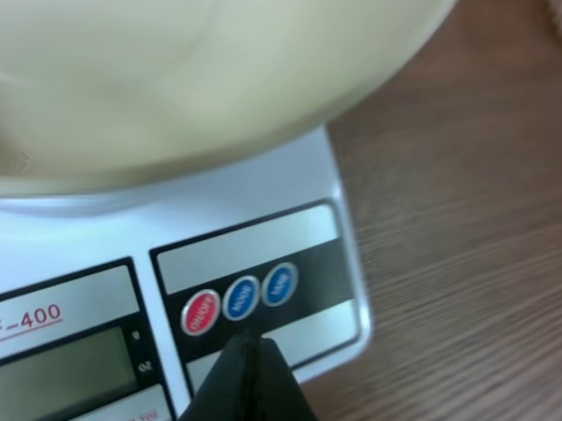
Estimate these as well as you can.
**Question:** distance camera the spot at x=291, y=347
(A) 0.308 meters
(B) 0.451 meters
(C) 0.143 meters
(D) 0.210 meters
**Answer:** (C)

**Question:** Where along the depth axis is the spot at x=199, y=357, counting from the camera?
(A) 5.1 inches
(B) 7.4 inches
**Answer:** (A)

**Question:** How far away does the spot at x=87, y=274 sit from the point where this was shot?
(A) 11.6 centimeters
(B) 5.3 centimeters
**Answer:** (A)

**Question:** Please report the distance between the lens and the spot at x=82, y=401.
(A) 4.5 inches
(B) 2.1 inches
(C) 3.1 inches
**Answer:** (A)

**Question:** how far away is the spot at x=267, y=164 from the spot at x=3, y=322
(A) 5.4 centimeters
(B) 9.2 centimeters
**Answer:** (B)

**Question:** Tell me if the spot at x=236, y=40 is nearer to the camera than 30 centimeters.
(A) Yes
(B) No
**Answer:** (A)

